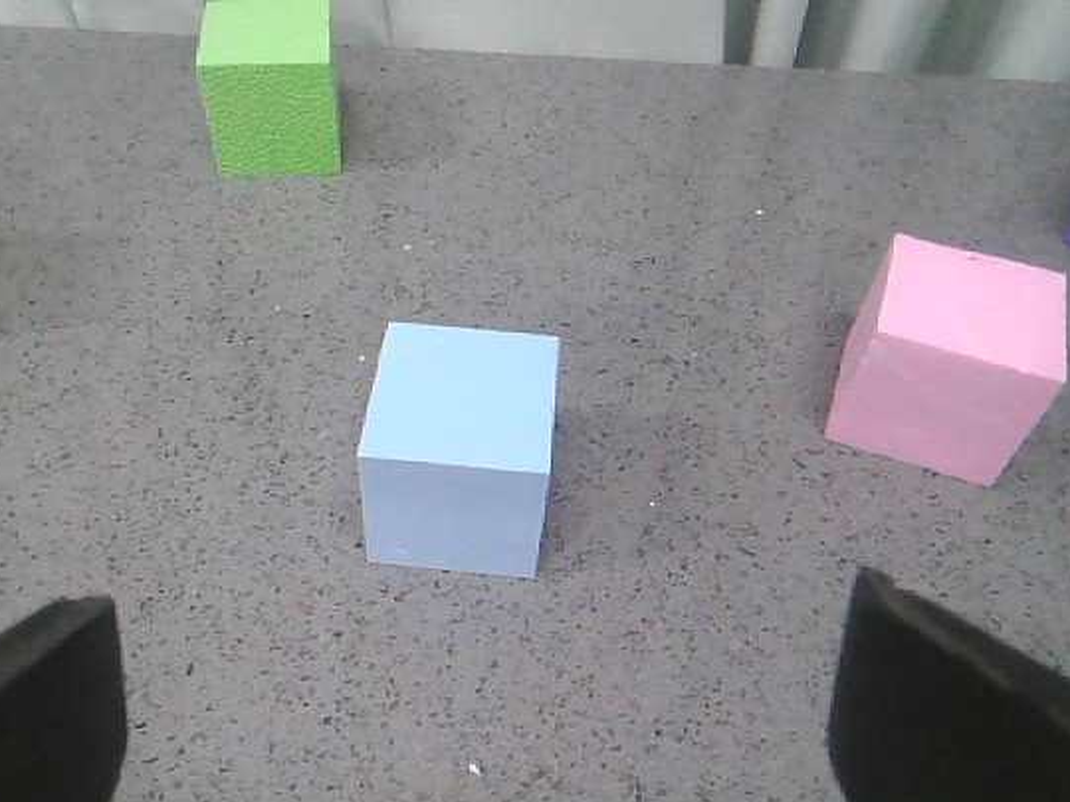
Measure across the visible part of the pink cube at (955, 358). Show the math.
Physical span: about 8.1 cm
Edge pixels: (929, 466), (982, 254)
Span in the image = sqrt((982 - 929)^2 + (466 - 254)^2) = 219 px
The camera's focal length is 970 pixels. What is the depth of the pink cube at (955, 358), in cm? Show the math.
Depth = focal length * physical span / span in the image = 970 * 8.1 / 219 = 35.9 cm
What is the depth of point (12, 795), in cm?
7.7
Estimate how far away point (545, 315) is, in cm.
43.0
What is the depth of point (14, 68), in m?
0.553
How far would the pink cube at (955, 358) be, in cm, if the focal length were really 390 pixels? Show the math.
Depth = focal length * physical span / span in the image = 390 * 8.1 / 219 = 14.4 cm
